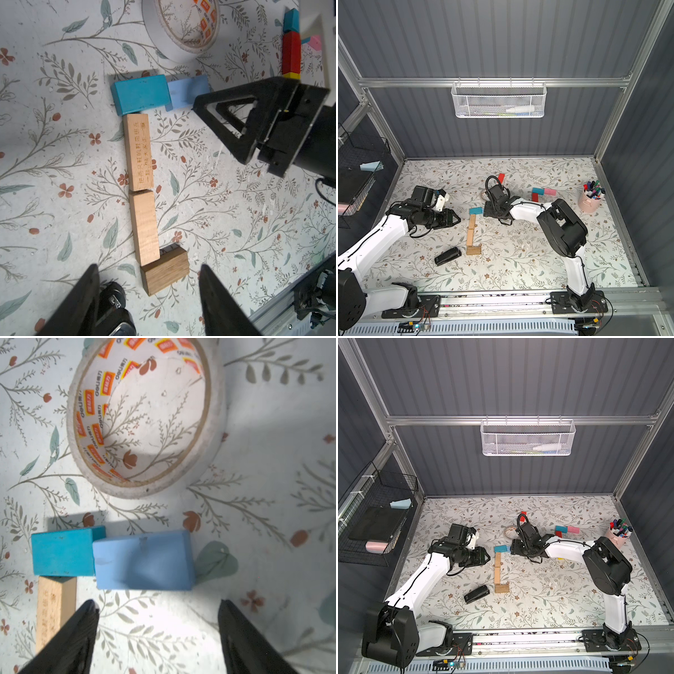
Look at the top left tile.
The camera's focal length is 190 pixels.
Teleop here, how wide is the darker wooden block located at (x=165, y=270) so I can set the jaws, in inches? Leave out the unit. 1.3
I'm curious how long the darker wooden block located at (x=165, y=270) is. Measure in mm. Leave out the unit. 62
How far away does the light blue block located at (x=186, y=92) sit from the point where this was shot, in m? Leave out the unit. 0.215
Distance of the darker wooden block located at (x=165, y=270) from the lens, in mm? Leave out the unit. 218
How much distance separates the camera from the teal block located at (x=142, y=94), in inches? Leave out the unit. 7.5
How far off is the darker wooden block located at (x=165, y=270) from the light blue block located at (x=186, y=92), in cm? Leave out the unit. 19.4
